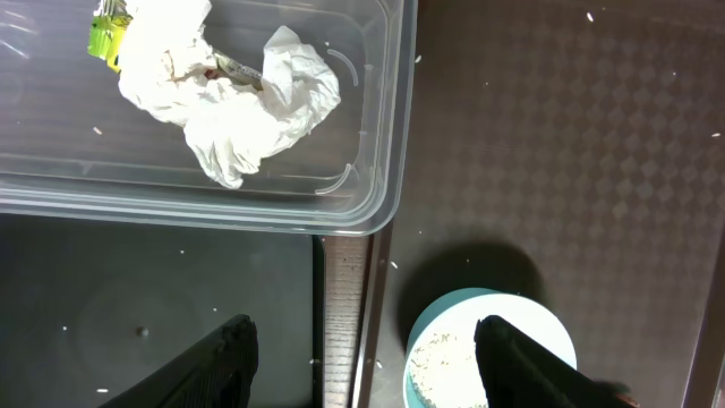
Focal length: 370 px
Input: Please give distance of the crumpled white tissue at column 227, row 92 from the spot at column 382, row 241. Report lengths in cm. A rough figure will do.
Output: 15 centimetres
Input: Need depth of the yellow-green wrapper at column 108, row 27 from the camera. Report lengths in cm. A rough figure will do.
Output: 22 centimetres
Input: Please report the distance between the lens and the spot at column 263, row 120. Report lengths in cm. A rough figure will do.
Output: 20 centimetres
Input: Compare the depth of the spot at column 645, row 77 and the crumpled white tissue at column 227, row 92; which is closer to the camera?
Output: the crumpled white tissue at column 227, row 92
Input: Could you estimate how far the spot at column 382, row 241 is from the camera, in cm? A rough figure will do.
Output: 28 centimetres
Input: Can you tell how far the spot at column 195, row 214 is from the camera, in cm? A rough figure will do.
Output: 16 centimetres
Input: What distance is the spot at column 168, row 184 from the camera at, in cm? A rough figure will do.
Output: 26 centimetres
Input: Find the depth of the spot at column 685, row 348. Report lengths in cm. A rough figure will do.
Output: 31 centimetres
